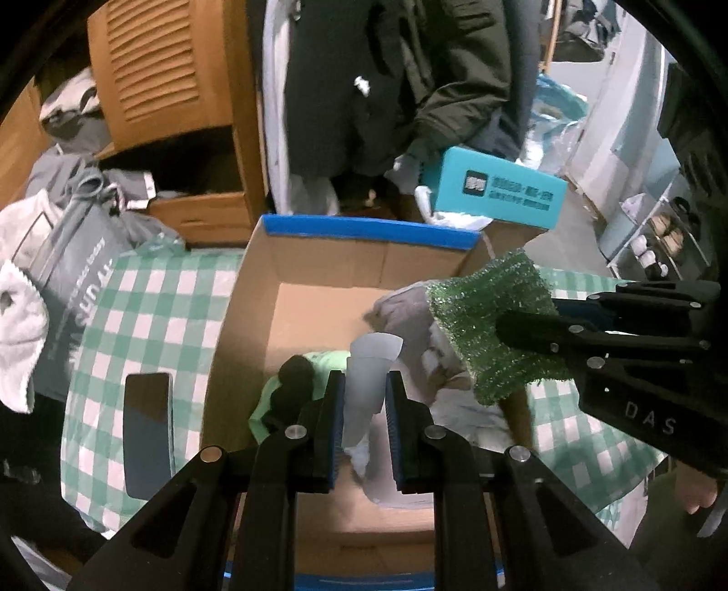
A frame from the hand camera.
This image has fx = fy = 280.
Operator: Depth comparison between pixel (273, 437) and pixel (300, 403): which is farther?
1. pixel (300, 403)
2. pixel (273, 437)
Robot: 1
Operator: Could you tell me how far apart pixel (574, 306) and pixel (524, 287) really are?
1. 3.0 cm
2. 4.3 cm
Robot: 1
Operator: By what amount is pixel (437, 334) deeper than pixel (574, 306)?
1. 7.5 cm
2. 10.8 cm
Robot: 2
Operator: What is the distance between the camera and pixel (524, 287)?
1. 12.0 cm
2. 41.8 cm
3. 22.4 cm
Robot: 1
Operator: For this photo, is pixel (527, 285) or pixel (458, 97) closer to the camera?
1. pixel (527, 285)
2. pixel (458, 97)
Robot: 1
